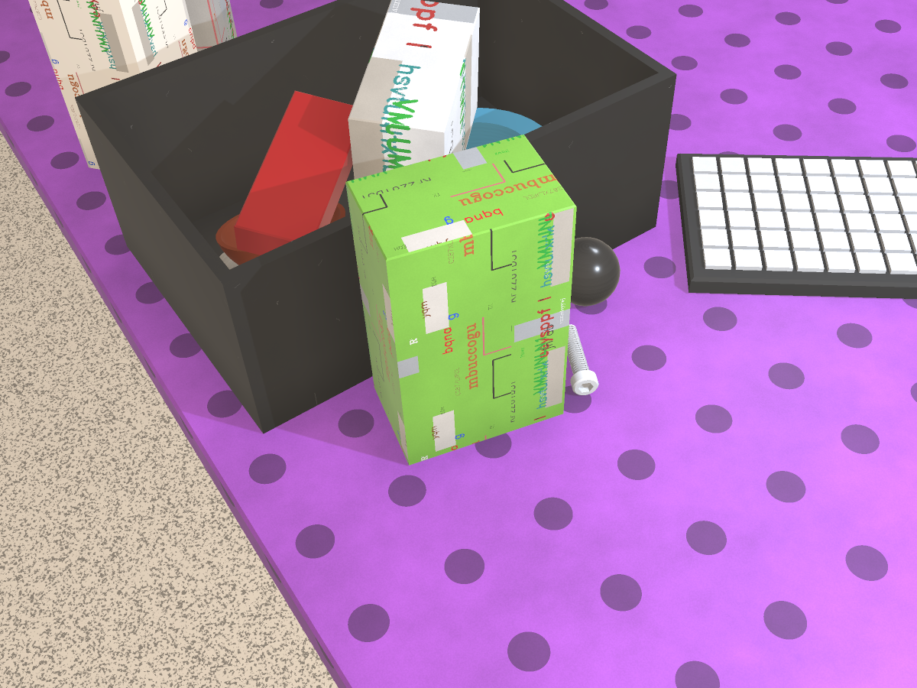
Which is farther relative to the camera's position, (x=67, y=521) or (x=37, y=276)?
(x=37, y=276)

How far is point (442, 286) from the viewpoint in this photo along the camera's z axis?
0.504 metres

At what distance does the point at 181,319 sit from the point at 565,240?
0.915 feet

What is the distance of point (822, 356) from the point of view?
0.639 m

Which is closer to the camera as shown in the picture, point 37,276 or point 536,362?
point 536,362

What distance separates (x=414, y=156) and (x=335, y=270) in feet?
0.297

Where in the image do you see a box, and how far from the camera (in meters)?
[465,293], 0.513 meters

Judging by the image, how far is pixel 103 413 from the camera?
1542mm

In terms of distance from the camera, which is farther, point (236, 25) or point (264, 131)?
point (236, 25)

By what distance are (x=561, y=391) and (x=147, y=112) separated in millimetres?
312

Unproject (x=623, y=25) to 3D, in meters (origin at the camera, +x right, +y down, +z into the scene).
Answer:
(0.139, -0.268, 0.895)

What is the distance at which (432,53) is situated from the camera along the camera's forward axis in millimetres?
626

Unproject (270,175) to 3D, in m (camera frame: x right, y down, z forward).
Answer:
(-0.107, -0.096, 0.606)

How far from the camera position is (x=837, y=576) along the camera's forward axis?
21.22 inches

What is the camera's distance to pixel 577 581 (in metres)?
0.542

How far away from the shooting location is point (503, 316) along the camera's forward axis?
53.5cm

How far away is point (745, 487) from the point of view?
57.7 centimetres
